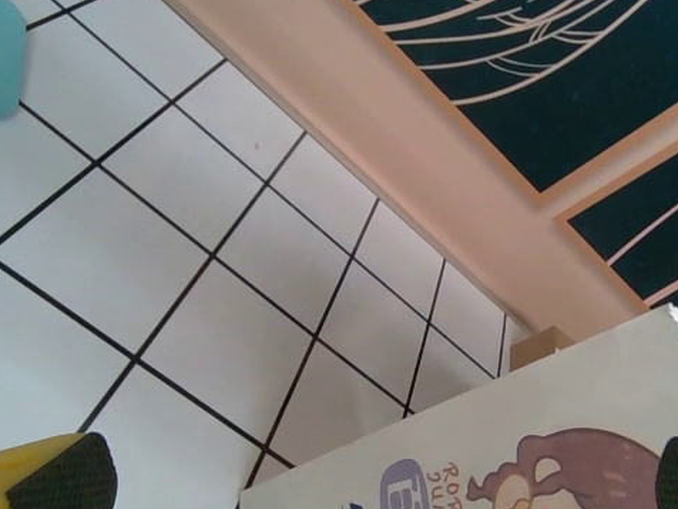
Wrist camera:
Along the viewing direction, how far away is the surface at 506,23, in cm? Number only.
48.1

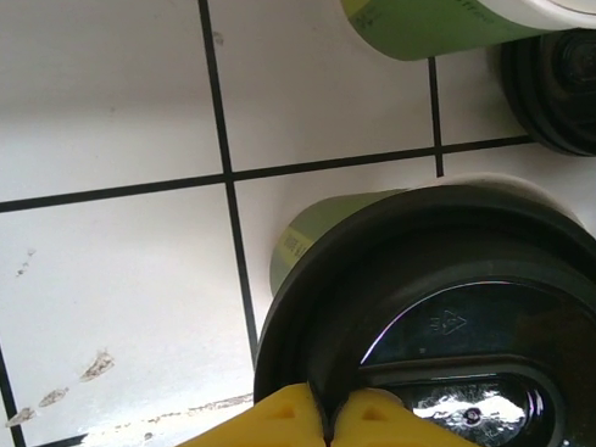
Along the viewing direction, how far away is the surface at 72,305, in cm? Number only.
19.6

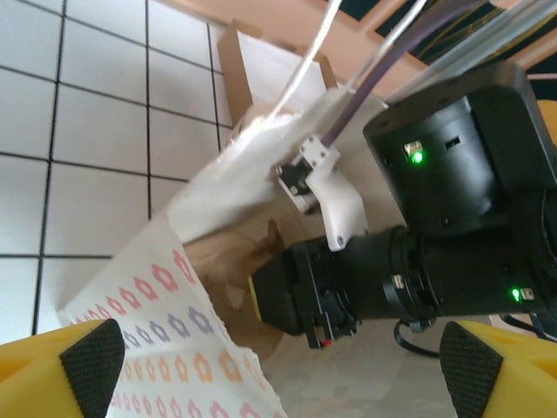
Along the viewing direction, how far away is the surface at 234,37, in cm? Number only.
51.8

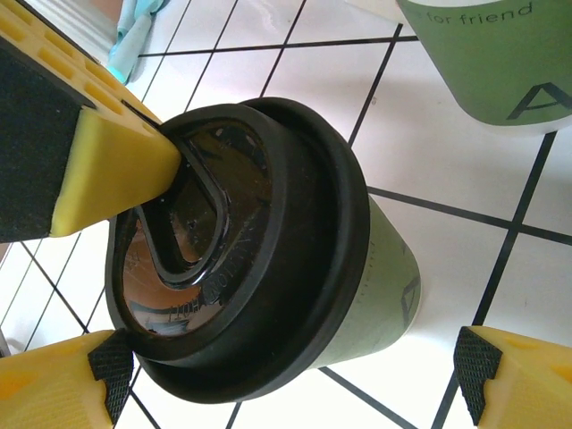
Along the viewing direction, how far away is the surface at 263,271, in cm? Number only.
6.9

